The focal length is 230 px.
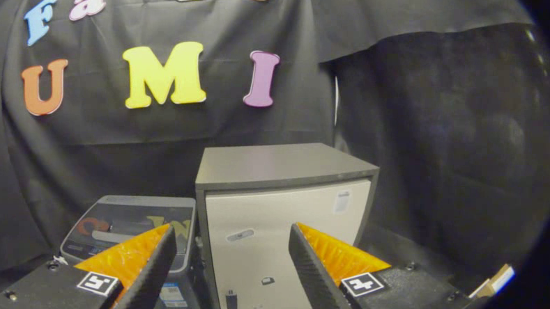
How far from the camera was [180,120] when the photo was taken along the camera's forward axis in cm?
62.7

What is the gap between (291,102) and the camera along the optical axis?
0.729 meters

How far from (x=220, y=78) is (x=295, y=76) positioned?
255 mm

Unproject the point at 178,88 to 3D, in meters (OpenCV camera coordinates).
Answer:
(-0.284, -0.229, 0.602)

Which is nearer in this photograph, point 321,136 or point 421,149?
point 421,149

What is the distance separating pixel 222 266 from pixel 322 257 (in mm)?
295

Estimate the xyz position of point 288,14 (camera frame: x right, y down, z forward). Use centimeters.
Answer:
(7.3, -57.1, 66.0)

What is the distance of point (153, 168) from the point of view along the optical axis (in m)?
0.622

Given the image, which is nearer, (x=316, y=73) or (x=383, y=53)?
(x=383, y=53)

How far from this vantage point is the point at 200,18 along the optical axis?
1.875ft

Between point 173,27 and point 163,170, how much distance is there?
536 millimetres

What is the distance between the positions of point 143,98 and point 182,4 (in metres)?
0.397

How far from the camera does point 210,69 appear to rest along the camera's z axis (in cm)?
62.5

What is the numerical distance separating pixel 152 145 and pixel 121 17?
52.8 cm

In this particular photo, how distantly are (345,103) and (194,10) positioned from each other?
626 millimetres

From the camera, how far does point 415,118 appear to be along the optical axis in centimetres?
53.8

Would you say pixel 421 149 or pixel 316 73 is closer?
pixel 421 149

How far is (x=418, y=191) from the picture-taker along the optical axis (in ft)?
1.941

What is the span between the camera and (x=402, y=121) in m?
0.546

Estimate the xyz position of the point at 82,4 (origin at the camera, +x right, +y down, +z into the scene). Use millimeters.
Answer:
(-654, -619, 373)

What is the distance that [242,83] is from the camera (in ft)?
2.187
